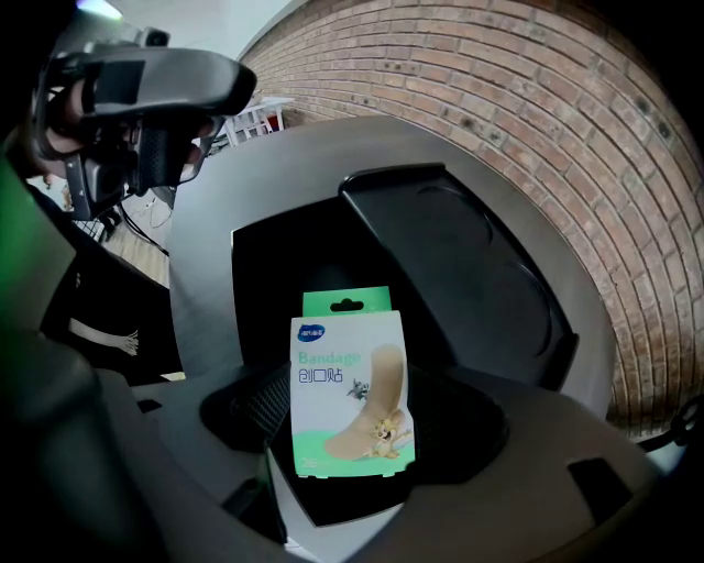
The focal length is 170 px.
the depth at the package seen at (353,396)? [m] 0.079 m.
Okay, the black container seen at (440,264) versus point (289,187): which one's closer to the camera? The black container seen at (440,264).
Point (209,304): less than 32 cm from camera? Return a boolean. True
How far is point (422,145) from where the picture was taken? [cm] 37.0 cm.
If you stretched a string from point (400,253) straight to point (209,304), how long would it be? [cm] 20.8 cm.
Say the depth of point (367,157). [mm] 307 mm.
